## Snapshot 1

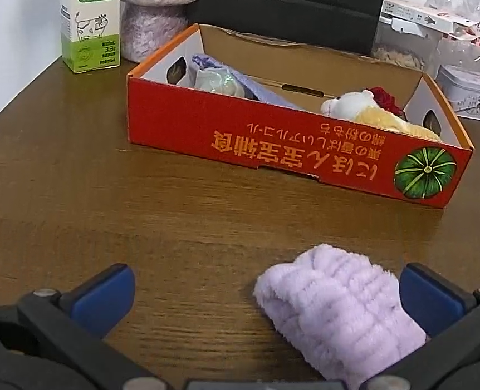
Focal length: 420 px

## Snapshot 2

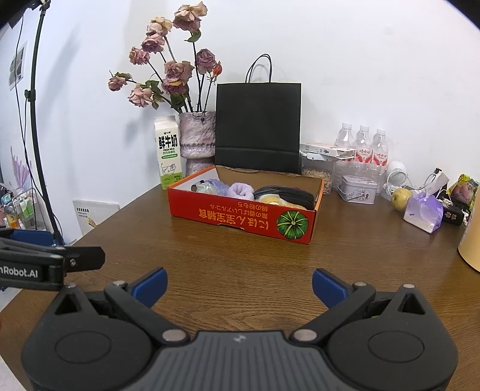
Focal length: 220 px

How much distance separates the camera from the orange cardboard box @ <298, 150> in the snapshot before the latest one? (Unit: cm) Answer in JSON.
{"answer_cm": 36.6}
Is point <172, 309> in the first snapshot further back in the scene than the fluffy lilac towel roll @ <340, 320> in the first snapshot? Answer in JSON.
{"answer": true}
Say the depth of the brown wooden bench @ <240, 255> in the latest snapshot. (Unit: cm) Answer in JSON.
{"answer_cm": 37.5}
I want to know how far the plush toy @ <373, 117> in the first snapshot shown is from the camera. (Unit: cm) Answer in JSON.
{"answer_cm": 36.2}
